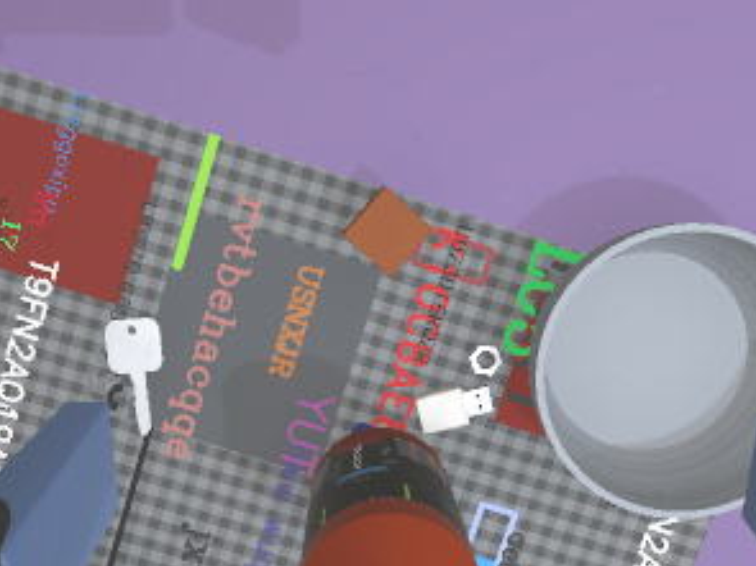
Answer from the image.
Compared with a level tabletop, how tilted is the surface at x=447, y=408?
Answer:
1°
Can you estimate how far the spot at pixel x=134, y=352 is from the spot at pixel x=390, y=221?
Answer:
0.133 metres
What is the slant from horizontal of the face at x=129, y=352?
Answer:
0°
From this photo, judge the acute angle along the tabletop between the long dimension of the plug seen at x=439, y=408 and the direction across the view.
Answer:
14°
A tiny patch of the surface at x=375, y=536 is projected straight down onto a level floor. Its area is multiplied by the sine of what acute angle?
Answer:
34°
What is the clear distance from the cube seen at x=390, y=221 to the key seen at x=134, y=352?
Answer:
0.095 metres
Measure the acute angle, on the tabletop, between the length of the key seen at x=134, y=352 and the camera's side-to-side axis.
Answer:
86°
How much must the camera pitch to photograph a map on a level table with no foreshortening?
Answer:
7°
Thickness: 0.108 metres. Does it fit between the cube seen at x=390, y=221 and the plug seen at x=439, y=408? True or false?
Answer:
False
